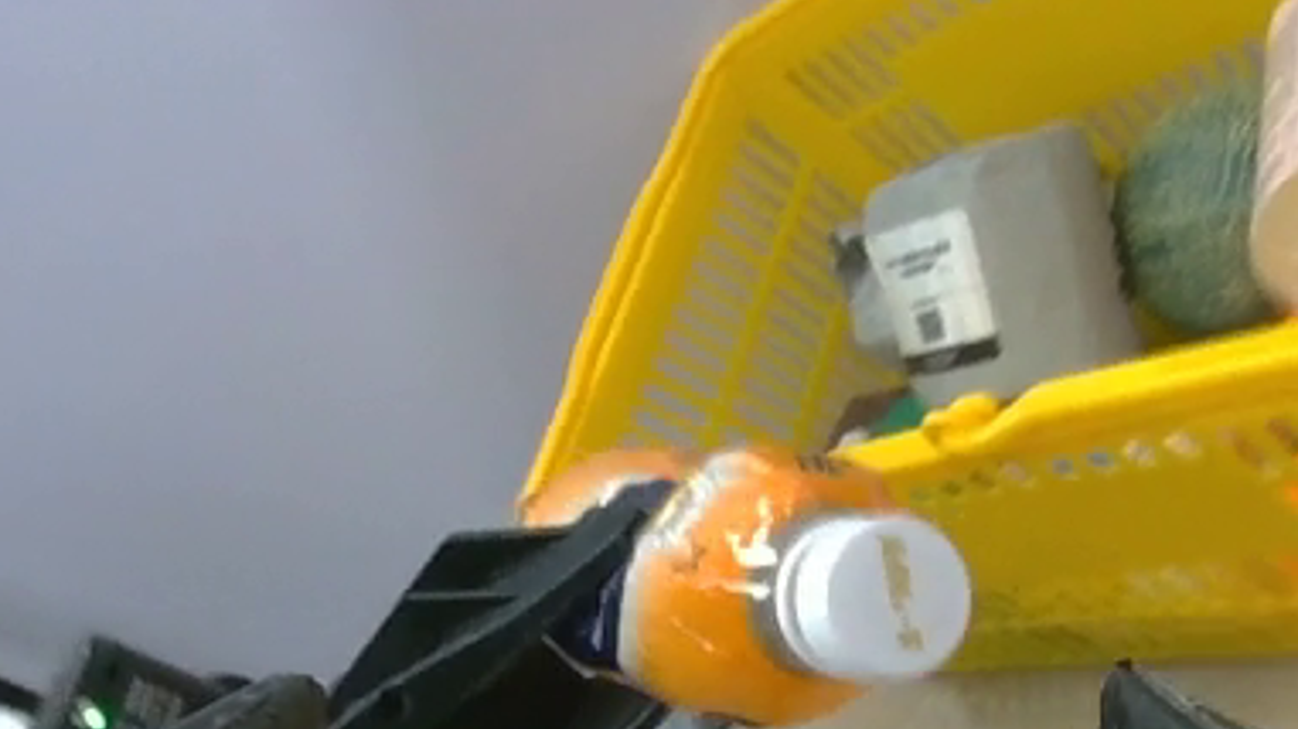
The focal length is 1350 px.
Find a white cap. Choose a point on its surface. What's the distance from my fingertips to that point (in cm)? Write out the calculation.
Where the fingertips would meet: pixel (706, 690), depth ≈ 14.9 cm
White cap: pixel (870, 591), depth ≈ 28.0 cm
Forward = object depth - fingertip depth = 28.0 - 14.9 = 13.1 cm
Right of the fingertips ≈ 3.3 cm
Down from the fingertips ≈ -0.5 cm
Total distance = √(forward² + right² + down²) = √(13.1² + 3.3² + (-0.5)²) = 13.5 cm
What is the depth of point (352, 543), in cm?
87.6
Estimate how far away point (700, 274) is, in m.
0.714
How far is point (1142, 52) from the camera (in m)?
0.629
